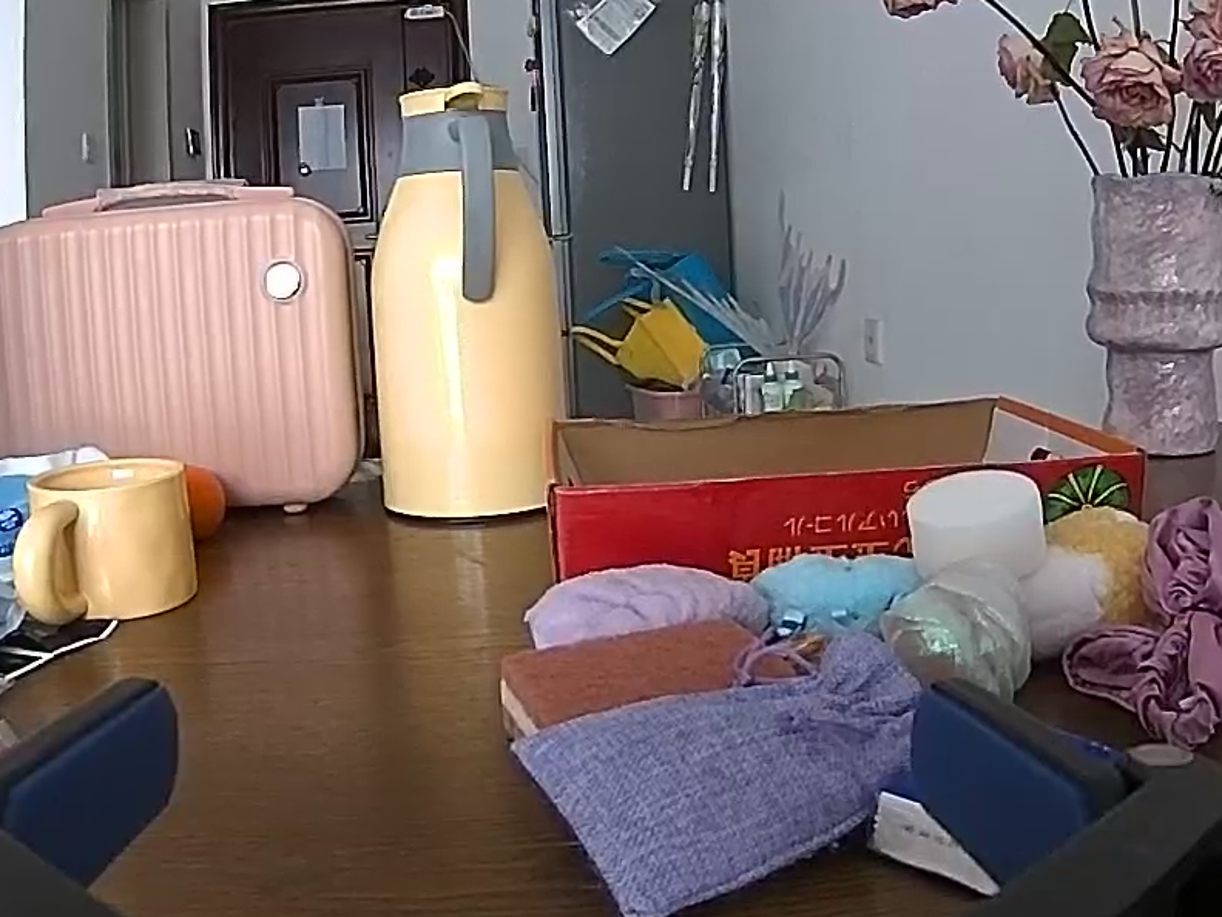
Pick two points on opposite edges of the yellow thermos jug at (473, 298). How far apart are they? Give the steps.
True size ≈ 13.3 cm
Edges: (372, 304), (555, 295)
Size in pixels = √((555 − 372)² + (304 − 295)²) = 183 px
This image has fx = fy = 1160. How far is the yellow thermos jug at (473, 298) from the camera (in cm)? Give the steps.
Distance from the camera = focal length × true size / size in pixels = 1160 × 13.3 / 183 = 84.3 cm
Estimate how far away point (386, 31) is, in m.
5.01
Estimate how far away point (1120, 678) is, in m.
0.42
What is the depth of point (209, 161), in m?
4.96
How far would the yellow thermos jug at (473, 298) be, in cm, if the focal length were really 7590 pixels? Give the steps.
Distance from the camera = focal length × true size / size in pixels = 7590 × 13.3 / 183 = 551.6 cm
